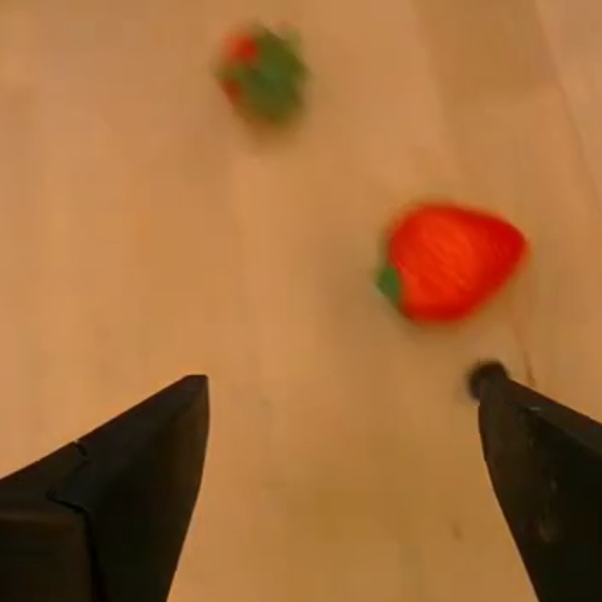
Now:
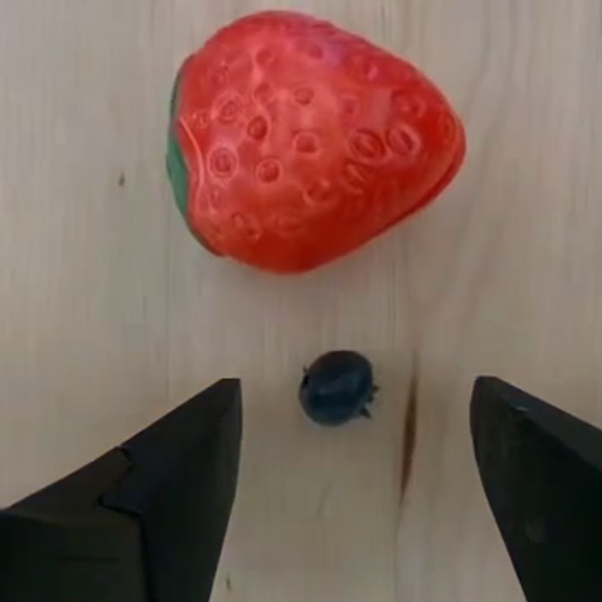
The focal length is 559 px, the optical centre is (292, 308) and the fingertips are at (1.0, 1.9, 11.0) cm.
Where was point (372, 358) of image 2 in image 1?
[504, 364]
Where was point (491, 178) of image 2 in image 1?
[544, 251]
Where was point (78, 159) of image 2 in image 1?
[318, 288]
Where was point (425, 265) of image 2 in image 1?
[519, 307]
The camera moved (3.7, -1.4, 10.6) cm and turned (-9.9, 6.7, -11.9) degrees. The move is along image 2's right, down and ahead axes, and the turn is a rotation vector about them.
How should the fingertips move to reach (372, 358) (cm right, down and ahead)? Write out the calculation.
In image 1: (504, 364)
Lens distortion: small
Without the rotation = (504, 364) rotated by (9.9, -6.7, 11.9) degrees = (426, 302)
Shift in y = 302 − 358 = -56 px
Pixels from centre = 302 − 308 = -6 px
Depth = (focal length × move down − pixels from centre × move ahead) ÷ shift = (559 × (-1.4) − (-6) × 10.6) ÷ (-56) = (-782.6 − (-63.6)) ÷ (-56) = -719 ÷ (-56) = 12.8 cm
Right of the camera = (x − centre x) × depth ÷ focal length = (372 − 292) × 12.8 ÷ 559 = 1.8 cm
Down from the camera = (y − centre y) × depth ÷ focal length = (358 − 308) × 12.8 ÷ 559 = 1.1 cm
Offset = (right, down, depth) − fingertips = (1.8, 1.1, 12.8) − (1.0, 1.9, 11.0) = (0.8, -0.8, 1.8) cm
Would the fingertips close on that exact spot? no
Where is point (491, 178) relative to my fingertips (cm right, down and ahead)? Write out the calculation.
In image 1: (544, 251)
Lens distortion: small
Without the rotation = (544, 251) rotated by (9.9, -6.7, 11.9) degrees = (490, 203)
Shift in y = 203 − 178 = 25 px
Pixels from centre = 203 − 308 = -105 px
Depth = (focal length × move down − pixels from centre × move ahead) ÷ shift = (559 × (-1.4) − (-105) × 10.6) ÷ 25 = (-782.6 − (-1113)) ÷ 25 = 330.4 ÷ 25 = 13.2 cm
Right of the camera = (x − centre x) × depth ÷ focal length = (491 − 292) × 13.2 ÷ 559 = 4.7 cm
Down from the camera = (y − centre y) × depth ÷ focal length = (178 − 308) × 13.2 ÷ 559 = -3.1 cm
Offset = (right, down, depth) − fingertips = (4.7, -3.1, 13.2) − (1.0, 1.9, 11.0) = (3.7, -5.0, 2.2) cm
Would the fingertips close on that exact spot? no
